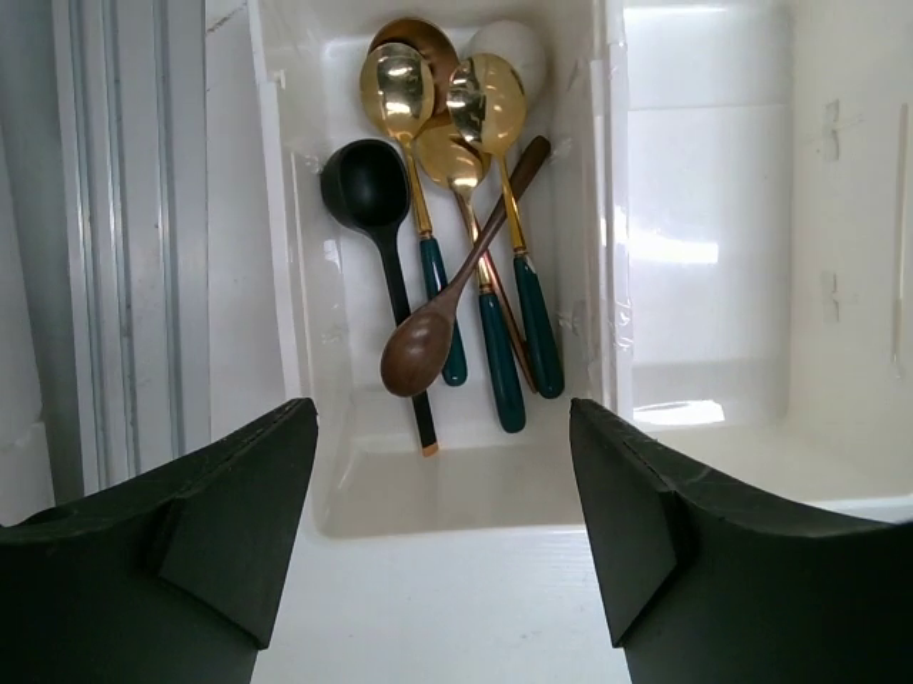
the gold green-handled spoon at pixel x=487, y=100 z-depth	272 mm.
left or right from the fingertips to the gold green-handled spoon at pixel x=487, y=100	Right.
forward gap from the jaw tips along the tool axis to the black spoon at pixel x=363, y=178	169 mm.
